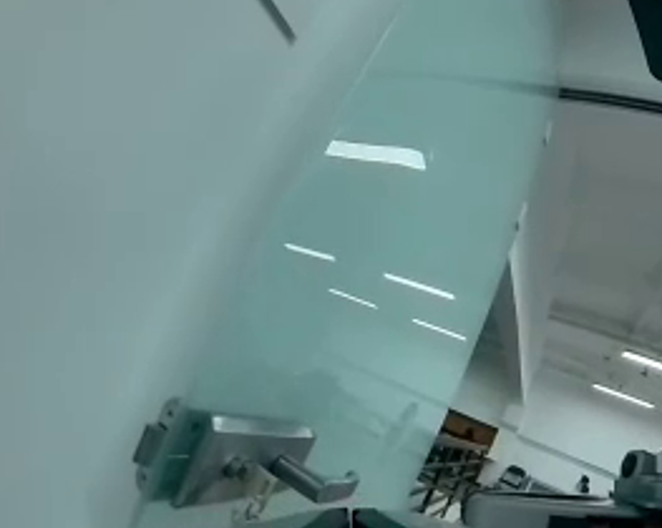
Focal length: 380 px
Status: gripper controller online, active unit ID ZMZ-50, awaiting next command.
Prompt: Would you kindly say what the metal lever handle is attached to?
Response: The glass door

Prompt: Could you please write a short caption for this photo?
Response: Glass door in a bright white room

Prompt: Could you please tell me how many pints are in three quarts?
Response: Six pints

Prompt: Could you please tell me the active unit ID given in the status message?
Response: ZMZ-50

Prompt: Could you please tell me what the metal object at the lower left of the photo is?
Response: It is a door lock with a lever handle.

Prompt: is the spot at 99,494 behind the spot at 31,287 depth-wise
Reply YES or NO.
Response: YES

